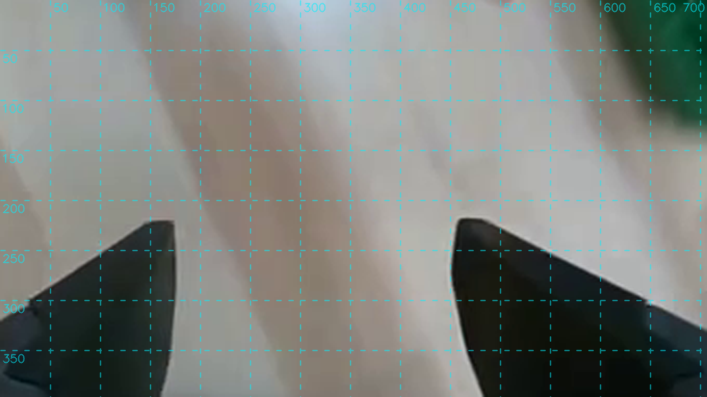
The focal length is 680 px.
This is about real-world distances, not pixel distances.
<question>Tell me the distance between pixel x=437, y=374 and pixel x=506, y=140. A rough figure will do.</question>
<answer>7 cm</answer>
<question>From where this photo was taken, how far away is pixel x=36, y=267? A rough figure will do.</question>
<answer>17 cm</answer>
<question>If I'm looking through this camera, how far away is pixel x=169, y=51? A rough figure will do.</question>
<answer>17 cm</answer>
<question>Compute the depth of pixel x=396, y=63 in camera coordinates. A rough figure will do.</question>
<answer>18 cm</answer>
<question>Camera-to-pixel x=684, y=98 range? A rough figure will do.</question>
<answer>20 cm</answer>
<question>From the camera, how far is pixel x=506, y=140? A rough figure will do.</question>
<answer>19 cm</answer>
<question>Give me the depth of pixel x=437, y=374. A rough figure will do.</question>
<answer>20 cm</answer>
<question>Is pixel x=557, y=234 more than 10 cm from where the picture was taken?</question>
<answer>yes</answer>
